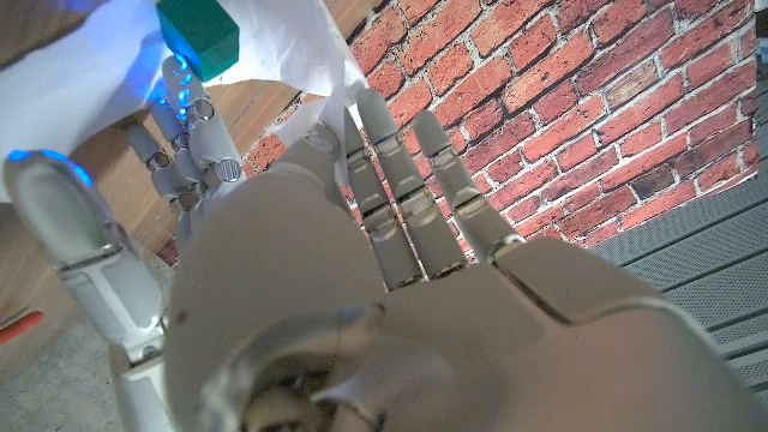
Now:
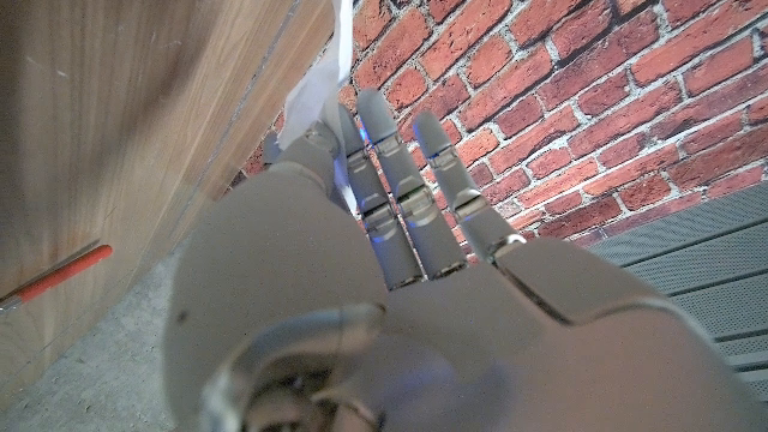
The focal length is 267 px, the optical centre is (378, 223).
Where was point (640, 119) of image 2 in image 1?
[533, 185]
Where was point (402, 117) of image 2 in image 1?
hidden
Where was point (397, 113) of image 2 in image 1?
hidden
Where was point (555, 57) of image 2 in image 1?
[467, 137]
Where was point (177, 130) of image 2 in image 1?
[135, 199]
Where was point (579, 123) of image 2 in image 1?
[490, 186]
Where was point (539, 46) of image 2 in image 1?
[455, 129]
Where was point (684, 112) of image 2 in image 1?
[561, 181]
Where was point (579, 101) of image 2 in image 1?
[488, 170]
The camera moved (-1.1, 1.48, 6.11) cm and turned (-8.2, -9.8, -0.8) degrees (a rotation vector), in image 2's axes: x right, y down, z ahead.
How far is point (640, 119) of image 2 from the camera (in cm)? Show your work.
Same point in image 1: (533, 185)
Lens distortion: small, but non-square pixels can throw off triangulation
Depth by eye ≈ 54.2 cm
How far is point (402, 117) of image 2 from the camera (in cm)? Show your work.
Same point in image 1: hidden, so can't triangulate
Depth by eye ≈ 61.9 cm
